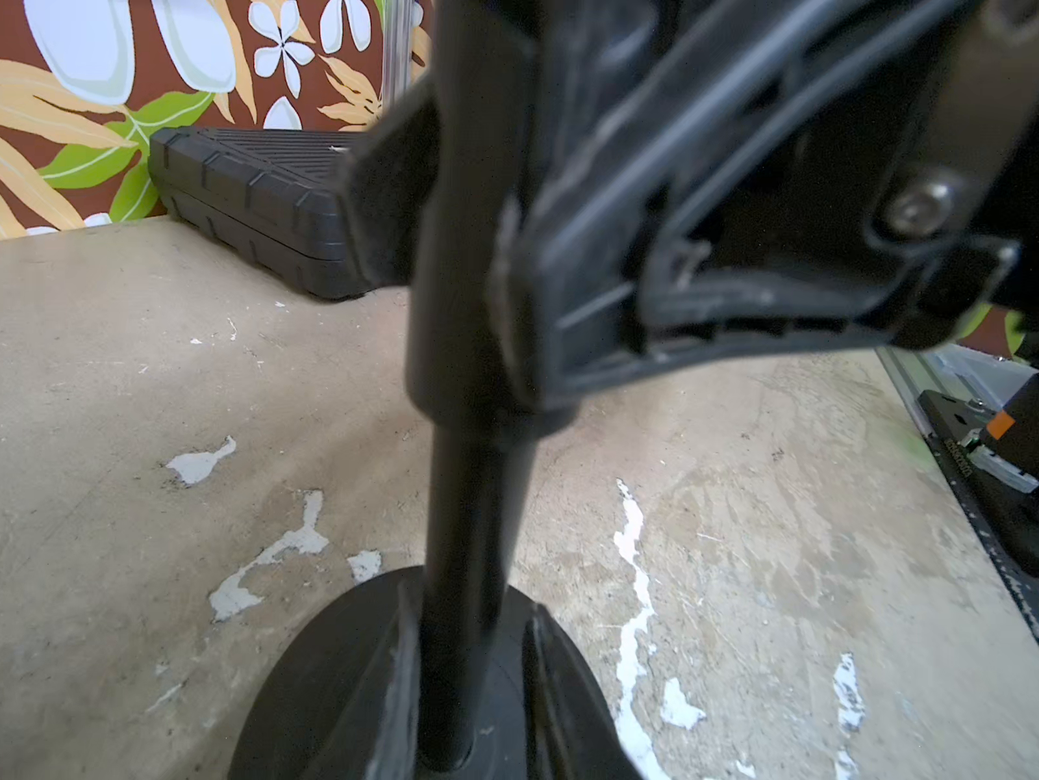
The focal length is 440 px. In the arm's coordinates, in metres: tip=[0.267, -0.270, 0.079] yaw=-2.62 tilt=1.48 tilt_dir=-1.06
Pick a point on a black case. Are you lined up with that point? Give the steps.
Black case: at (241, 182)
Where the gripper would land, going straight down: (445, 773)
Offset right in the image ~ -0.193 m
Offset up in the image ~ 0.322 m
Image right, in the arm's axes = (cos(yaw), sin(yaw)) = (cos(-2.62), sin(-2.62)) = (-0.867, -0.498)
Image up, in the arm's axes = (-sin(yaw), cos(yaw)) = (0.498, -0.867)
Move = offset right * image right + offset up * image up = -0.193 * (-0.867, -0.498) + 0.322 * (0.498, -0.867) = (0.328, -0.183) m
Target = tip + move = (0.267, -0.270) + (0.328, -0.183) = (0.595, -0.453) m
Distance to move = sqrt(0.328**2 + (-0.183)**2) = 0.376 m
Lined up (within 0.02 m)? 0.376 >= 0.02, so no
